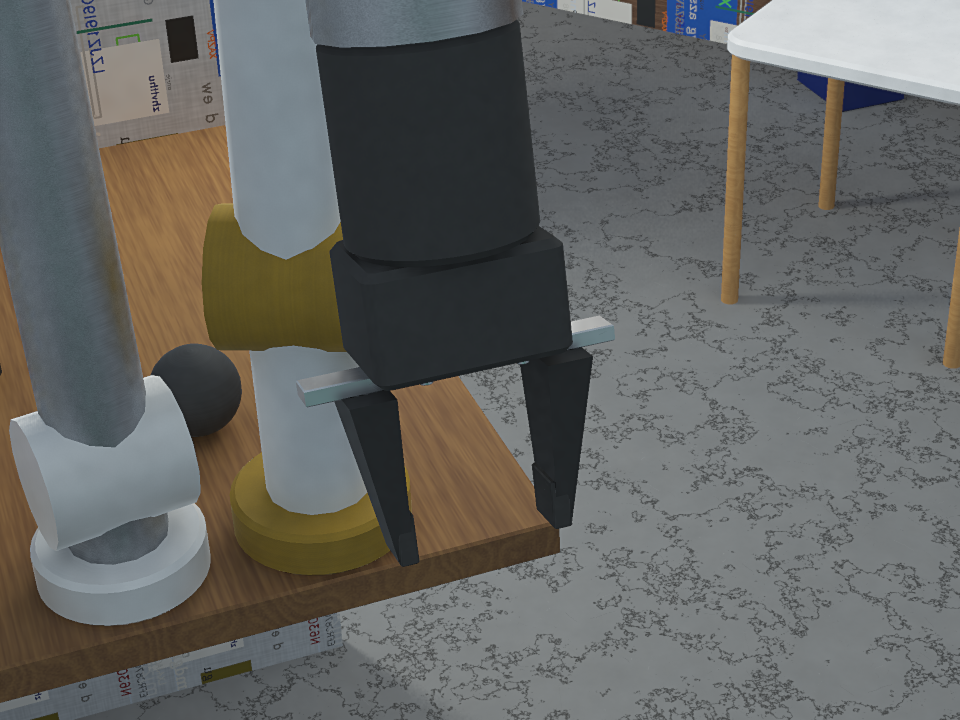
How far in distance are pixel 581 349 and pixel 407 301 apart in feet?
0.25

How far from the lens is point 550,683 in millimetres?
2169

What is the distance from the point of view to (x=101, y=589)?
115.4 centimetres

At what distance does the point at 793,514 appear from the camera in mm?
2434

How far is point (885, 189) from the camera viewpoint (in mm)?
3229

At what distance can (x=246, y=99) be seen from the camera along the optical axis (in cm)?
106.4

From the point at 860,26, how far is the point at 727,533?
2.714 ft

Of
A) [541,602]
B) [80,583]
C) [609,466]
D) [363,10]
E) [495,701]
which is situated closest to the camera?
[363,10]

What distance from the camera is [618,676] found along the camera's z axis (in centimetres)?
217.5

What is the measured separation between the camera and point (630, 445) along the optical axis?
2.58 metres

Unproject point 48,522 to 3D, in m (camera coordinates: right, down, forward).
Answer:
(-0.277, 0.104, 1.141)

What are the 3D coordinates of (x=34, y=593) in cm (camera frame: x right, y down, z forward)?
(-30.2, 15.8, 120.5)

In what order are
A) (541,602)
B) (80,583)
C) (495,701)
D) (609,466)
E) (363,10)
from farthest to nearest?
(609,466), (541,602), (495,701), (80,583), (363,10)

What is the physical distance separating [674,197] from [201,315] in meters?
1.84

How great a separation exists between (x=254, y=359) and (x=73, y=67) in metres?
0.23

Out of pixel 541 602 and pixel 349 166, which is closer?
pixel 349 166

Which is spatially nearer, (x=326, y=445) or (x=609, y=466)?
(x=326, y=445)

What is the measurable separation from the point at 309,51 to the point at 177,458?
0.28 meters

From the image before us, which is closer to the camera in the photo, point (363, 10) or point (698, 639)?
point (363, 10)

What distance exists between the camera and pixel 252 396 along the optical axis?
1.40 m

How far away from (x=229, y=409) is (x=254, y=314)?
0.754 feet

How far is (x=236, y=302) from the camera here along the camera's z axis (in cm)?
111.2

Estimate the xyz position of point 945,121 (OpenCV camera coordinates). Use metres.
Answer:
(0.905, -0.464, 3.460)
